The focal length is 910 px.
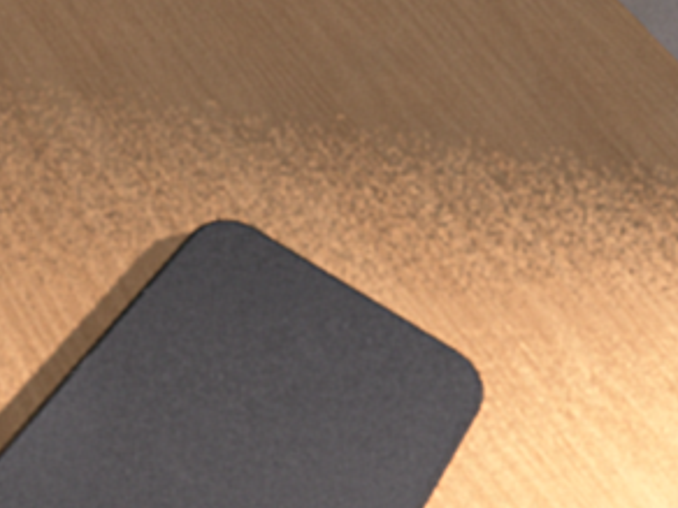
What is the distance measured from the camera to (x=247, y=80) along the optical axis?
0.242m

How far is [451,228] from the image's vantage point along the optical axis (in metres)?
0.227

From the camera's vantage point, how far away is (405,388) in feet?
0.624

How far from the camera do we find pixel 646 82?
0.270 metres

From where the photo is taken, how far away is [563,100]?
0.260 metres

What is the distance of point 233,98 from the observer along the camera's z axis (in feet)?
0.778

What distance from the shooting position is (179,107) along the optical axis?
0.232 metres

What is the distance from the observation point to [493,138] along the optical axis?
247mm

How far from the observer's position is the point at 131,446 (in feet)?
0.563
